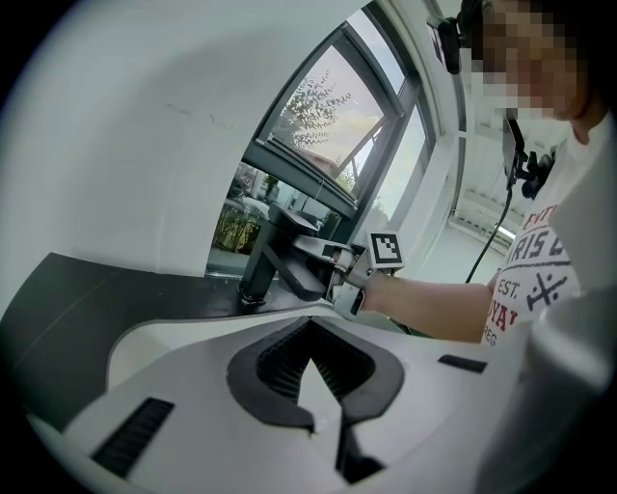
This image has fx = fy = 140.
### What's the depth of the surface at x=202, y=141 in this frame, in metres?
Somewhere near 0.170 m.

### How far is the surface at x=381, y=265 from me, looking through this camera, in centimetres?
The surface at x=381, y=265 sits about 20.2 cm away.

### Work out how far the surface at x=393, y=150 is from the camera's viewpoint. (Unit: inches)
Close to 31.5 in.

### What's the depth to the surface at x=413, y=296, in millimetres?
The depth is 191 mm.

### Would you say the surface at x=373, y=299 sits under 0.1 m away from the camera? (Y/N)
N

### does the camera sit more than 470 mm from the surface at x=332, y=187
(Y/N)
Y

